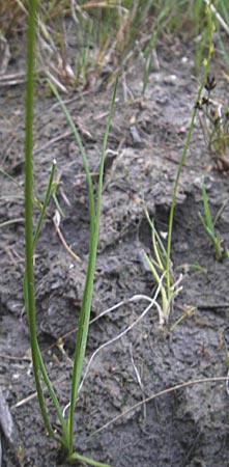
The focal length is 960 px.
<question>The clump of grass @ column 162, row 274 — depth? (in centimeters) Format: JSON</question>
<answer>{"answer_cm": 54.3}</answer>
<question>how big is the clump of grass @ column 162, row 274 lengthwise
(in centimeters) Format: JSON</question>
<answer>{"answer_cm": 6.5}</answer>
